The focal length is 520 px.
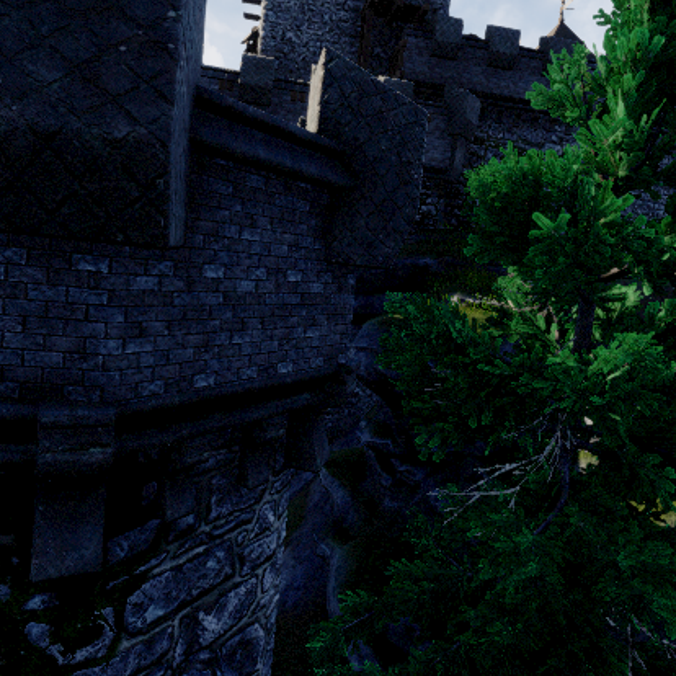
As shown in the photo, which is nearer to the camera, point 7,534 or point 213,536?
point 7,534

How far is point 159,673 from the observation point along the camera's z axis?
5543 millimetres

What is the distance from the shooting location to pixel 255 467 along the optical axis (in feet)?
19.5

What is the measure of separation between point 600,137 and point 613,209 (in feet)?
2.60

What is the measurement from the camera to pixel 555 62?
17.8 feet

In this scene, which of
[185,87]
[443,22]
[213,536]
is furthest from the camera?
[443,22]

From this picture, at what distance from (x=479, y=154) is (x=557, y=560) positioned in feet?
84.6

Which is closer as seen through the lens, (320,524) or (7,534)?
(7,534)

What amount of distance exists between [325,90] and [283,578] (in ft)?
51.4

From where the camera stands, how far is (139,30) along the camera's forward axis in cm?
292

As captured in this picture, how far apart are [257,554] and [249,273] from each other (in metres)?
3.61

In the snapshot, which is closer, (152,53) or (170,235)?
(152,53)

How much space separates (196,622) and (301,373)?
2.92 m

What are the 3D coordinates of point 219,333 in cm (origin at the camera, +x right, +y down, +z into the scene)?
(-106, -5, 470)

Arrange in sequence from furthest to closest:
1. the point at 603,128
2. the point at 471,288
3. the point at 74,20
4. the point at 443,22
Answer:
the point at 443,22
the point at 471,288
the point at 603,128
the point at 74,20

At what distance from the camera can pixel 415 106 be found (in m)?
5.61

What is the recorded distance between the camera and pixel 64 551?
161 inches

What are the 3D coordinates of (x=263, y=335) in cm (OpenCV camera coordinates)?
(-73, -4, 517)

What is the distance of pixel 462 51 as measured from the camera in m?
25.2

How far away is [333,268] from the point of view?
592cm

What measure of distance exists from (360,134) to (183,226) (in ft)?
8.28

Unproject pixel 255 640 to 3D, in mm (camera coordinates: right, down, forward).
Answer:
(-1029, 3757, 6776)

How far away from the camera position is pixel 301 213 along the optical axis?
17.4 feet
